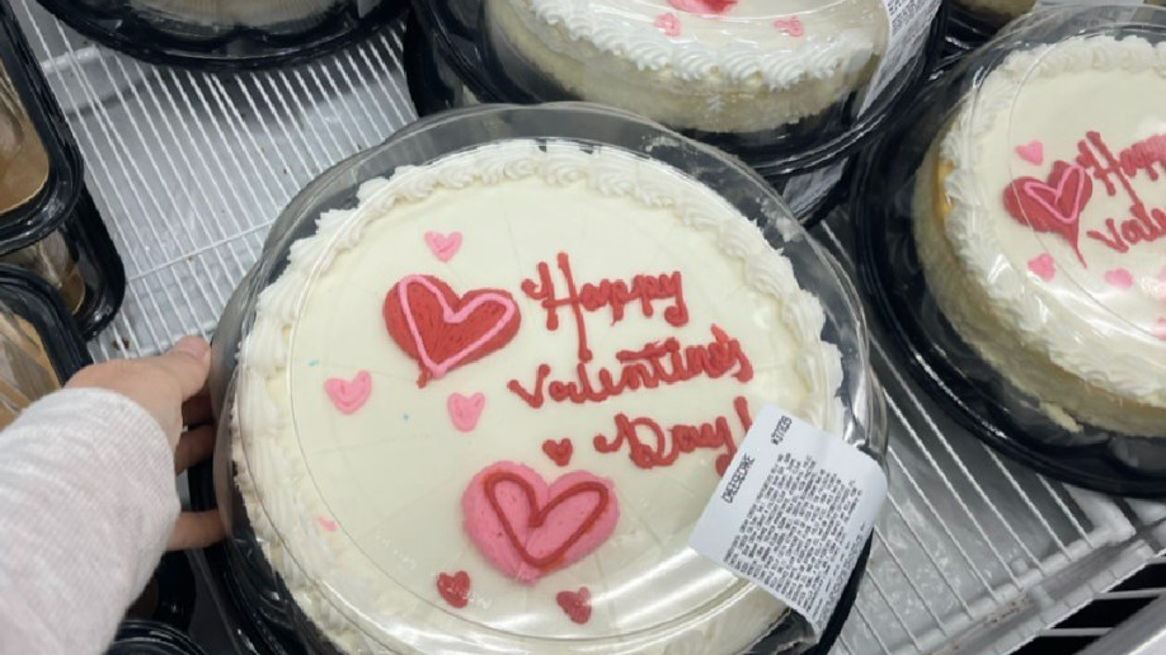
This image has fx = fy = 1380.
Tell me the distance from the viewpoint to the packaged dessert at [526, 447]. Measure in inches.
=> 23.5
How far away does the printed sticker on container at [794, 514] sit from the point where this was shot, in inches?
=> 22.0
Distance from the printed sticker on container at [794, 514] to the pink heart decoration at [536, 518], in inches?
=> 4.2
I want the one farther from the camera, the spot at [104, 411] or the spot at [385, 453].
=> spot at [385, 453]
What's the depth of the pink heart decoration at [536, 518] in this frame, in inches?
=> 22.7
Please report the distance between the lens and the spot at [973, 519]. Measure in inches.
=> 29.4
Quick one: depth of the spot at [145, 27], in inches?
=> 31.3
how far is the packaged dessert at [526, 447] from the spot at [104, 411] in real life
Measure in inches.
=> 7.1
